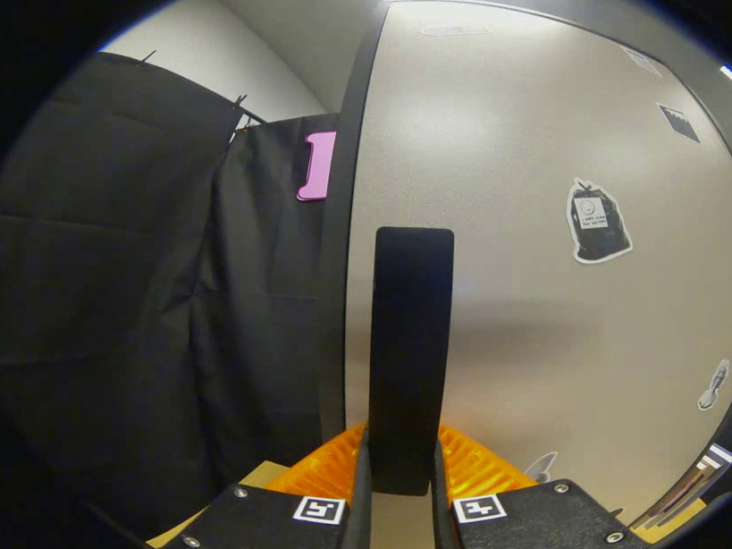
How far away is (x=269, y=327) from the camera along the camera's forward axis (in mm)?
901

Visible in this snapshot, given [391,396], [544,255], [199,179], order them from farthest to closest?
1. [199,179]
2. [544,255]
3. [391,396]

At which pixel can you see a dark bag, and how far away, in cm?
(599,223), 12.5 cm

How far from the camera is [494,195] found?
0.14 metres

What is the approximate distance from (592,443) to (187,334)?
1077 millimetres

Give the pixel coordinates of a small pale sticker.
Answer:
[713, 385]

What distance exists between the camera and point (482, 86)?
14.6 cm

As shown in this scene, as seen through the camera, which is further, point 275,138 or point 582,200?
point 275,138

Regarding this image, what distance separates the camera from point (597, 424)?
0.379 ft

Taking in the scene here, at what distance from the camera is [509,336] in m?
0.13

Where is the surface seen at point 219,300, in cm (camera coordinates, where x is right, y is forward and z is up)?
(-51.0, 92.4, -9.2)

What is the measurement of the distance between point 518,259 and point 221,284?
0.99 m

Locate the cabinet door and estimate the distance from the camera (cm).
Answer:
[559,323], 12.8 cm

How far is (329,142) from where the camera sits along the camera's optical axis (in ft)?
3.51

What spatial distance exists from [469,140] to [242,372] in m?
0.97

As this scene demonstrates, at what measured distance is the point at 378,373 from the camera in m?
0.11

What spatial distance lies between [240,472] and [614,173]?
1.24m

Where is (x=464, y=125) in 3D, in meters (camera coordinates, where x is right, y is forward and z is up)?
(0.054, 0.145, 0.103)

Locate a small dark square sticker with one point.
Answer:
(679, 122)

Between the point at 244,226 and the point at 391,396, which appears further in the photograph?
the point at 244,226

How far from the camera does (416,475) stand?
0.337ft
